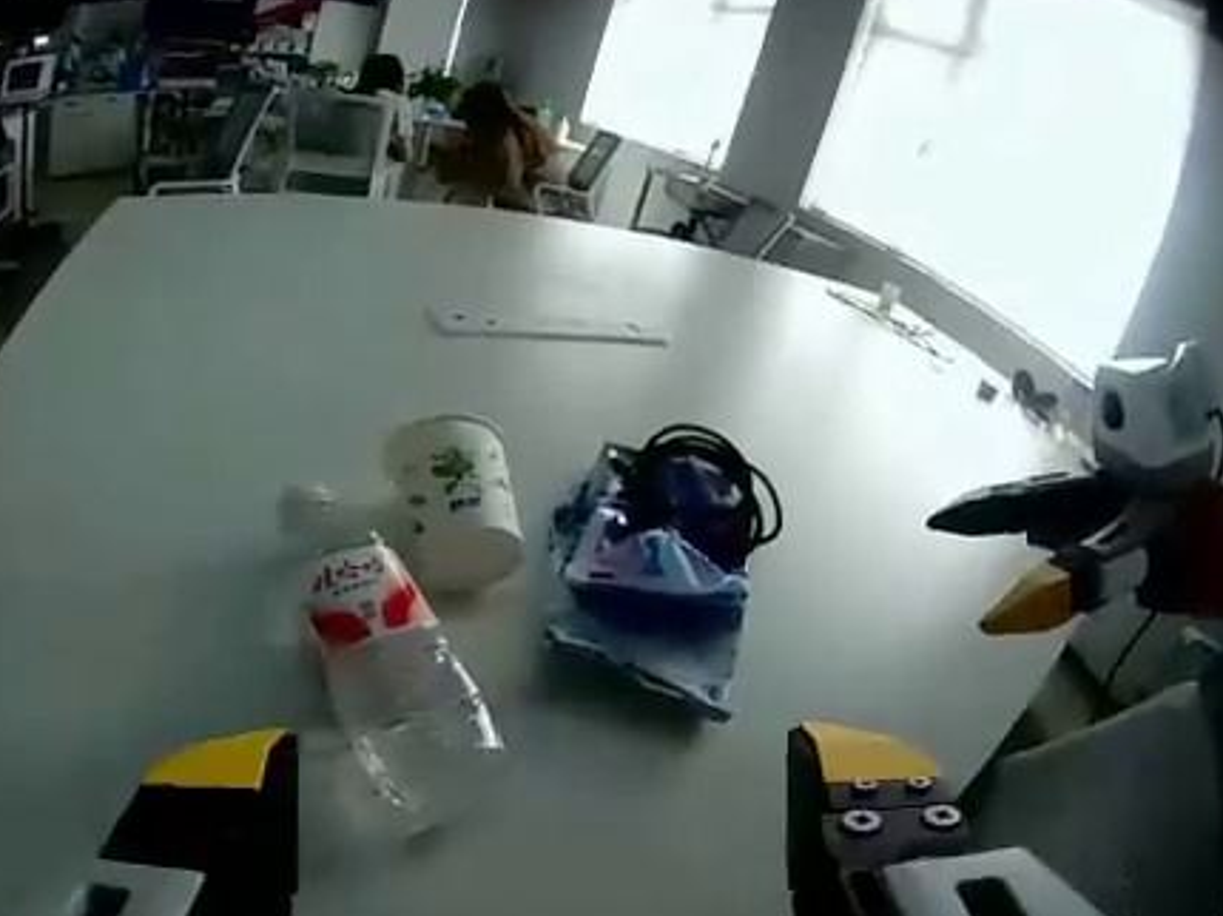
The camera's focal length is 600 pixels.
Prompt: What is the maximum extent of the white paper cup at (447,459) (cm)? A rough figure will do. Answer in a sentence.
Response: My estimate is 10cm.

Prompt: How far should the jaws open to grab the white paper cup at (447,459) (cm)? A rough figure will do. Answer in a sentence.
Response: That'd be about 6cm.

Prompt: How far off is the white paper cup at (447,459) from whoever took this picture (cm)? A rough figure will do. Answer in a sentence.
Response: The depth is 31cm.

